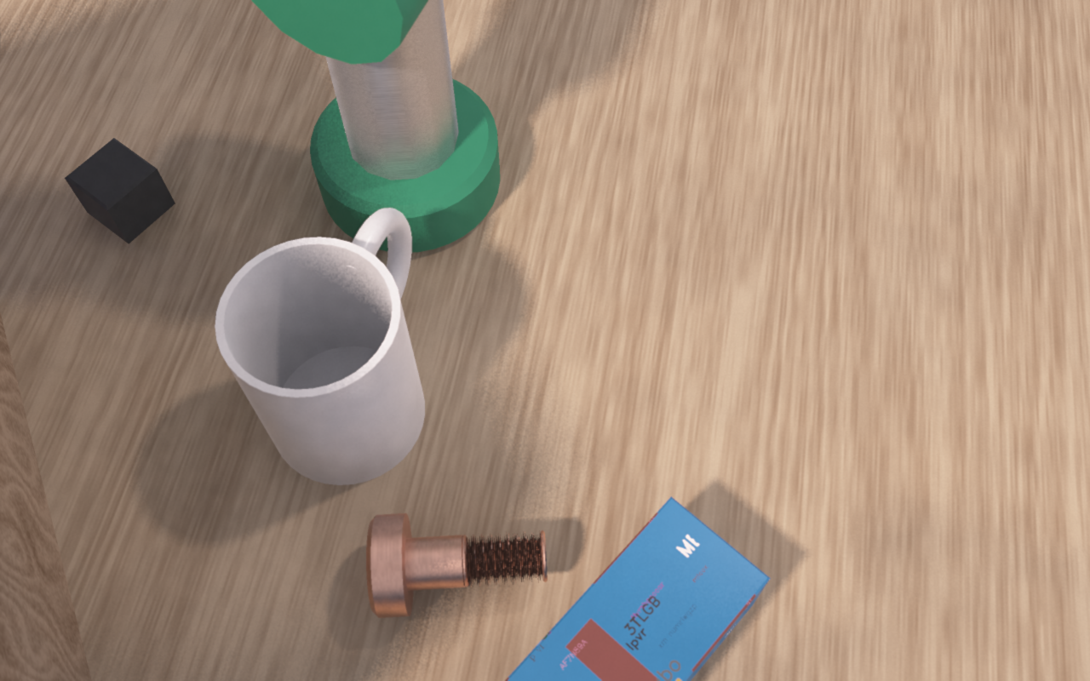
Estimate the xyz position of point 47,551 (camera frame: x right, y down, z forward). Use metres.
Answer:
(-0.191, 0.081, 0.405)

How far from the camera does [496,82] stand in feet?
1.753

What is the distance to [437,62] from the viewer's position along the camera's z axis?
41.7 centimetres

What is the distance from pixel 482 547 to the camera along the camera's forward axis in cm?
39.3

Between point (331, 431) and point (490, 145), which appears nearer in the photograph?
point (331, 431)

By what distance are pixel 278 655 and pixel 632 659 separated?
0.449 ft

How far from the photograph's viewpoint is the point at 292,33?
1.256 feet

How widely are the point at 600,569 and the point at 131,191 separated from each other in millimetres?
264

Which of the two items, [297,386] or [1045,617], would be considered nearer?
[1045,617]

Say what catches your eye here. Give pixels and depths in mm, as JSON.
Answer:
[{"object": "mug", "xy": [323, 340], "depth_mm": 449}, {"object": "bolt", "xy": [439, 563], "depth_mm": 388}]

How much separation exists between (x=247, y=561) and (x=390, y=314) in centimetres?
11.3

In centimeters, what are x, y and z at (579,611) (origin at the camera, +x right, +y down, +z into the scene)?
(1.2, 9.4, 36.8)

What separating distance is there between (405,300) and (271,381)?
72 millimetres

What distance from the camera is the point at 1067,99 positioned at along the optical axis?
20.77 inches

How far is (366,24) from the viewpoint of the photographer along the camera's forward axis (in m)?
0.362

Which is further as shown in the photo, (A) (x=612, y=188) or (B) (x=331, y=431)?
(A) (x=612, y=188)

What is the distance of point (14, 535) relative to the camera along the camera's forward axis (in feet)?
1.238

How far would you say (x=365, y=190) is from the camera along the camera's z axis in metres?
0.460
